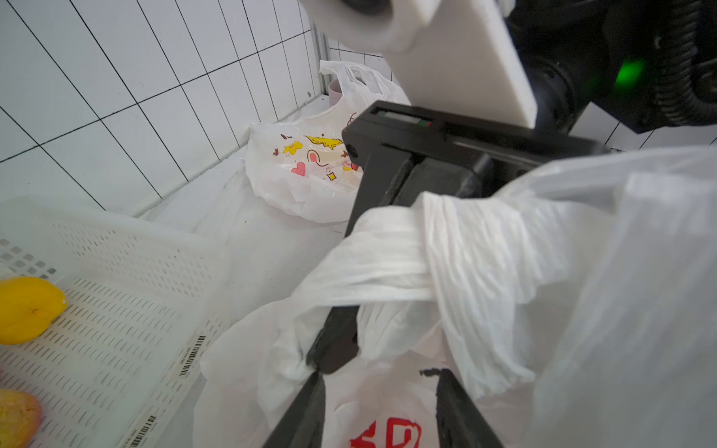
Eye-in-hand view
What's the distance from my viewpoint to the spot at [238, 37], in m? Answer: Roughly 0.566 m.
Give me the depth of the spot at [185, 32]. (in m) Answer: Roughly 0.490 m.
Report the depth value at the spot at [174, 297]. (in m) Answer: Roughly 0.353 m.
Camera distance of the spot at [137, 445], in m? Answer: Roughly 0.256 m.
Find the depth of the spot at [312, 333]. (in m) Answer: Roughly 0.092 m.
